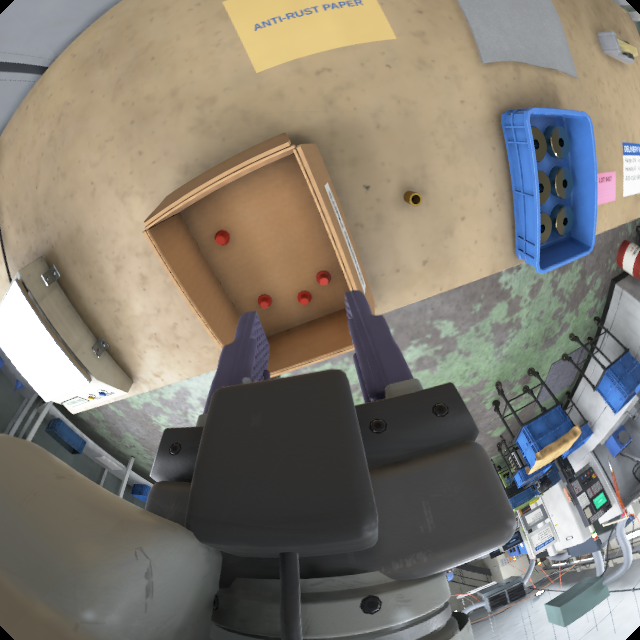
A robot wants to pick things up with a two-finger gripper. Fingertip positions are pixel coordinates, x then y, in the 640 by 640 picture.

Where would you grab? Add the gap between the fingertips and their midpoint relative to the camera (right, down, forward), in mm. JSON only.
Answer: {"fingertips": [[406, 210], [414, 185]], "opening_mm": 41, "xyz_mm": [130, -175, 340]}

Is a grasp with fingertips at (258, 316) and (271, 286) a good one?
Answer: No

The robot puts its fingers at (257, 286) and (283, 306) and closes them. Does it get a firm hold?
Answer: No

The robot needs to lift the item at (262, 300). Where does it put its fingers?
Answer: [[253, 291], [277, 311]]

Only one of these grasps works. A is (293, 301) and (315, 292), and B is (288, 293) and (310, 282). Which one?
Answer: A

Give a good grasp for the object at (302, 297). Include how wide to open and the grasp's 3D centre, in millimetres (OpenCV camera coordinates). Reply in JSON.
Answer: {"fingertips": [[292, 302], [317, 291]], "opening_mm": 43, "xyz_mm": [-24, -36, 416]}

